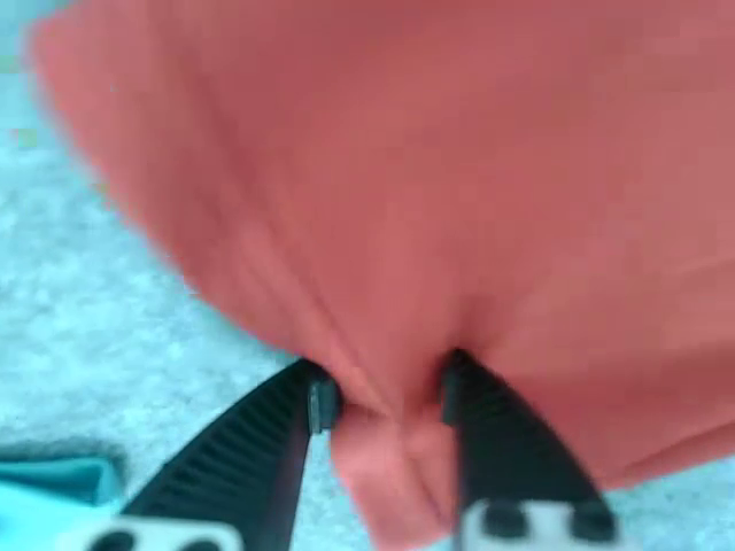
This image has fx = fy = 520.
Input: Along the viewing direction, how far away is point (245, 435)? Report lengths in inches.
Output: About 3.9 in.
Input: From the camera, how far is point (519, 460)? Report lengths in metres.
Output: Maybe 0.086 m.
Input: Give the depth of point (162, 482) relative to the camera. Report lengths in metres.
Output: Estimated at 0.085 m.
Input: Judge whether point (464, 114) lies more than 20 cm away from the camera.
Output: no
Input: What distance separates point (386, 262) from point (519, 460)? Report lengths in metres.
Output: Estimated: 0.055 m.
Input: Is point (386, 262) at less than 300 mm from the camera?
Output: yes
